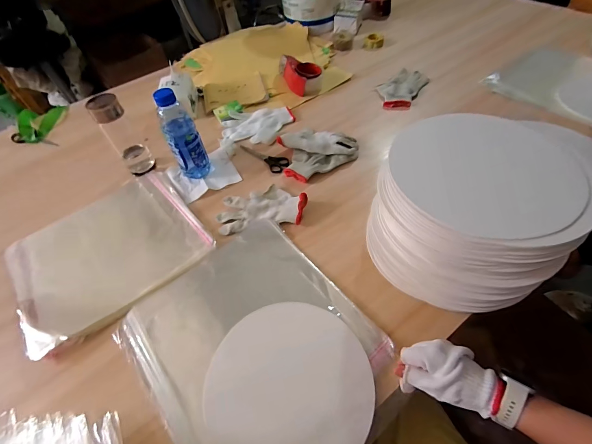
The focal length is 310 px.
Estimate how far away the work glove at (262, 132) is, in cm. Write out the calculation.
Opposite edges: (221, 135), (295, 120)
True span: about 20.3 cm
Span in pixels = sqrt((295 - 221)^2 + (135 - 120)^2) = 76 px
Distance from the camera = focal length * true span / span in pixels = 310 * 20.3 / 76 = 82.8 cm
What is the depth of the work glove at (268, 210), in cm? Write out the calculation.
Opposite edges: (217, 216), (307, 201)
True span: about 19.2 cm
Span in pixels = sqrt((307 - 217)^2 + (216 - 201)^2) = 91 px
Distance from the camera = focal length * true span / span in pixels = 310 * 19.2 / 91 = 65.4 cm
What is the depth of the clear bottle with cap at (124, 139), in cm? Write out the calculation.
Opposite edges: (96, 94), (148, 172)
True span: about 21.7 cm
Span in pixels = sqrt((148 - 96)^2 + (172 - 94)^2) = 94 px
Distance from the camera = focal length * true span / span in pixels = 310 * 21.7 / 94 = 71.6 cm
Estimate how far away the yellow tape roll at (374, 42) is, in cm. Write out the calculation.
Opposite edges: (363, 41), (384, 41)
True span: about 7.2 cm
Span in pixels = 384 - 363 = 21 px
Distance from the camera = focal length * true span / span in pixels = 310 * 7.2 / 21 = 106.3 cm
